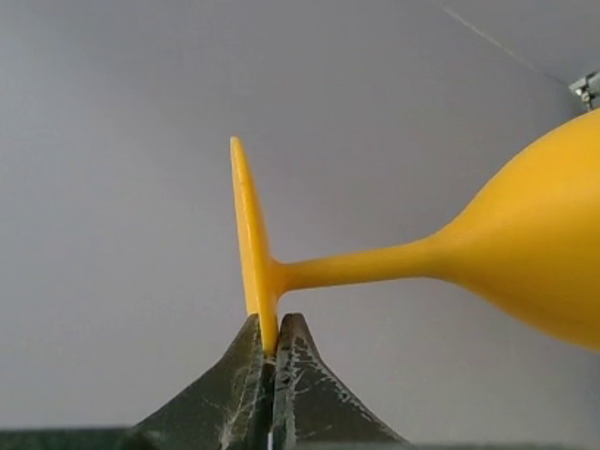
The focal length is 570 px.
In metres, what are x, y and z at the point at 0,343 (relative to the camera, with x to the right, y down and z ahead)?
(-0.155, 0.062, 0.296)

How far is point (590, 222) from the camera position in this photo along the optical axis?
0.439 ft

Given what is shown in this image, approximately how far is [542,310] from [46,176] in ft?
0.947

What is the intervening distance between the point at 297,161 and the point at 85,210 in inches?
6.33

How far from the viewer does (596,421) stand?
0.523 m

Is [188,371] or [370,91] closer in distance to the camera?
[188,371]

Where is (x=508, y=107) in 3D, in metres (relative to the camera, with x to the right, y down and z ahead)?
(0.227, -0.128, 0.617)

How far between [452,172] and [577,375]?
22.6cm

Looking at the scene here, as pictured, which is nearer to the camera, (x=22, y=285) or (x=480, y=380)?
(x=22, y=285)

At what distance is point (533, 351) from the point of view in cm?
50.9

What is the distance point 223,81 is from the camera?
0.422 metres

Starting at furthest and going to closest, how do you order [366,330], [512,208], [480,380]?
[480,380]
[366,330]
[512,208]

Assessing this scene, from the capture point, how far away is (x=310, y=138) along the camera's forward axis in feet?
1.473

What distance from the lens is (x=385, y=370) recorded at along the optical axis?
415 mm

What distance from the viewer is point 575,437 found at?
50.0 centimetres

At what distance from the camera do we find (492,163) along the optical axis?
0.570 meters

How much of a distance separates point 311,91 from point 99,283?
23.3 cm

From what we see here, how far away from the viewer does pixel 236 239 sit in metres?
0.385

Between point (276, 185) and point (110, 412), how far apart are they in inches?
7.45

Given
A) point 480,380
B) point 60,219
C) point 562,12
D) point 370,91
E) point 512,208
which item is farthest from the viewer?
point 562,12

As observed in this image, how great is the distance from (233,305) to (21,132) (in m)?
0.164

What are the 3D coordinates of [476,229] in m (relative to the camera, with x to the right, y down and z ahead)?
(0.045, 0.001, 0.146)
